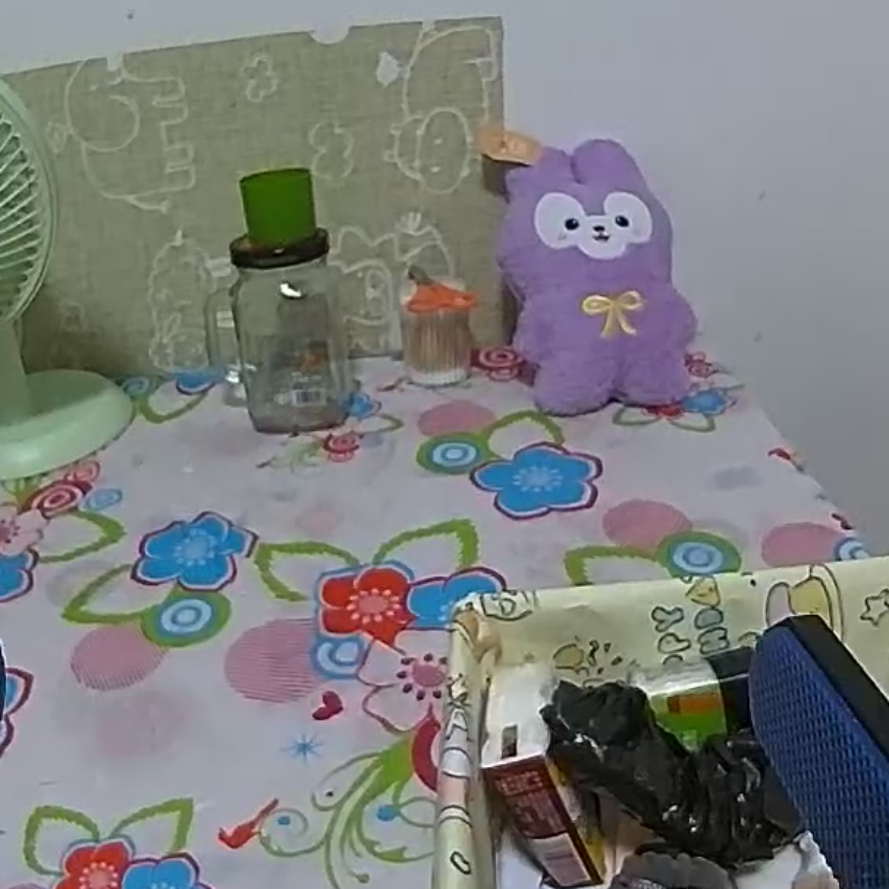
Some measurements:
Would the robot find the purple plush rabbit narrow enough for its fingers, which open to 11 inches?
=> yes
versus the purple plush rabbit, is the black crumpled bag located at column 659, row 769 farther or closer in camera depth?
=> closer
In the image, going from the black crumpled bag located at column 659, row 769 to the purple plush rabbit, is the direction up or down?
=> up
